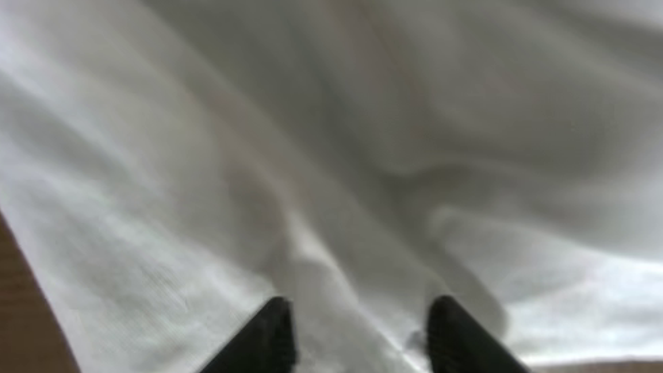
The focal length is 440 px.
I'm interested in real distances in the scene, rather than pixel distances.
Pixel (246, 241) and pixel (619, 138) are 0.093 m apart.
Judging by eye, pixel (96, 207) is 0.121 m from the camera.
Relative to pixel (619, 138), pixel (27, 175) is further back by 0.029 m.
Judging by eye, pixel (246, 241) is 0.119 m from the camera.
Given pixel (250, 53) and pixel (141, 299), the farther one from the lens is pixel (141, 299).
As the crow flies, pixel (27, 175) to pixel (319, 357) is 0.092 m.
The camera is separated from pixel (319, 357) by 0.127 m.
